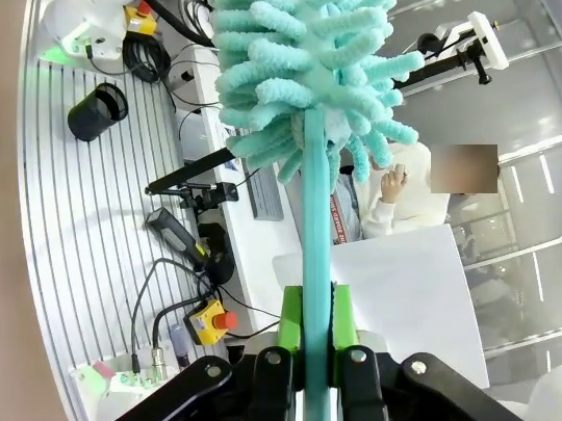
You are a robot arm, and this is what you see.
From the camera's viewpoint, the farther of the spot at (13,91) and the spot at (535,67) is the spot at (535,67).
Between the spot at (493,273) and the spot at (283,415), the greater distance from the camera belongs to the spot at (493,273).
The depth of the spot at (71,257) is 58.5 cm.
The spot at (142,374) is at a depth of 57.7 cm.
